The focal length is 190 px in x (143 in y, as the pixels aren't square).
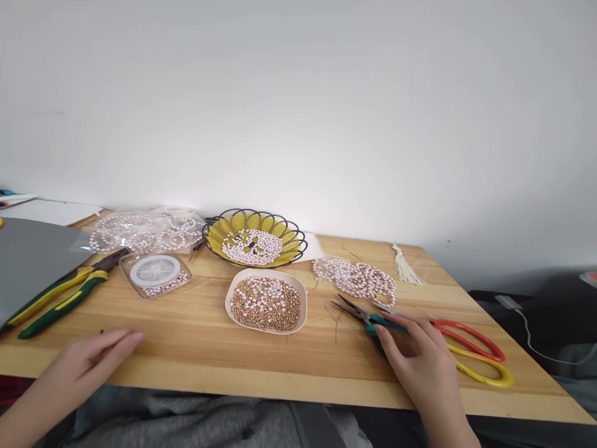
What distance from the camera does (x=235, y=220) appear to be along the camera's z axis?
450mm

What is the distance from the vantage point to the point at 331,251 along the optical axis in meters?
0.517

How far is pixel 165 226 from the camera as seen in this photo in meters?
0.362

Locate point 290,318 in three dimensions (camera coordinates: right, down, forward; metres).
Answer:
(-0.015, 0.203, 0.320)

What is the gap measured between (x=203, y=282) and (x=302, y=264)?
0.215 m

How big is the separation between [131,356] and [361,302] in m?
0.378

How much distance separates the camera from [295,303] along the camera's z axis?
0.345m

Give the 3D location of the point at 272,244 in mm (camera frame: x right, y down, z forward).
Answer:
(-61, 61, 443)

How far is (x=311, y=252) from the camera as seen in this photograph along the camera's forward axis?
1.558 feet

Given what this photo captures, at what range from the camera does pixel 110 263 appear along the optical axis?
0.280 m

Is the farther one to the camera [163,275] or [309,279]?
[309,279]

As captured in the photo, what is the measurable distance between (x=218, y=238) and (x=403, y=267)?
17.47 inches

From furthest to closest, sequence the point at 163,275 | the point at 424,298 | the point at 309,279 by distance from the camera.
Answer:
1. the point at 424,298
2. the point at 309,279
3. the point at 163,275

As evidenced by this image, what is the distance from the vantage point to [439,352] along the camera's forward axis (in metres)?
0.296

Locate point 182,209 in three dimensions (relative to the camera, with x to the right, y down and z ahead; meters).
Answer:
(-0.285, -0.050, 0.427)

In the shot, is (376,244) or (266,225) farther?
(376,244)

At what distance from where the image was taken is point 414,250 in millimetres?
613

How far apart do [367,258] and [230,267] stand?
33.8 centimetres

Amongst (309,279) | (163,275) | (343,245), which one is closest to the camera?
(163,275)

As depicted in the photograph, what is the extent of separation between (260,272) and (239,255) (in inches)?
2.45

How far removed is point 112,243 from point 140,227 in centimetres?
6.9

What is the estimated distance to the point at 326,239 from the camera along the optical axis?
54.6 centimetres

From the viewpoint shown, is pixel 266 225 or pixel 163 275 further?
pixel 266 225
